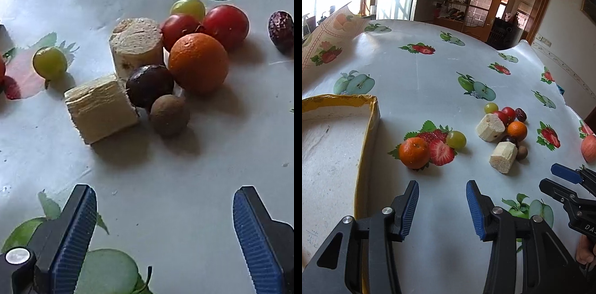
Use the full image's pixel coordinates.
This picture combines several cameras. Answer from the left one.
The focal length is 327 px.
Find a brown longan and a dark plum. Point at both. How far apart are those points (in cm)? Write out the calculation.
Brown longan: at (168, 114), depth ≈ 16.9 cm
Dark plum: at (148, 85), depth ≈ 18.3 cm
Gap in the image plane ≈ 2.0 cm
Depth gap = 18.3 − 16.9 = 1.4 cm
Distance = √(gap in the image plane² + depth gap²) = √(2.0² + 1.4²) = 2.4 cm
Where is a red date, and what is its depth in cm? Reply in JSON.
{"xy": [282, 30], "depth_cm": 19.7}
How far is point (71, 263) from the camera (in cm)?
8.3
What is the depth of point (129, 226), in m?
0.15
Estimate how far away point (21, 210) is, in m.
0.16
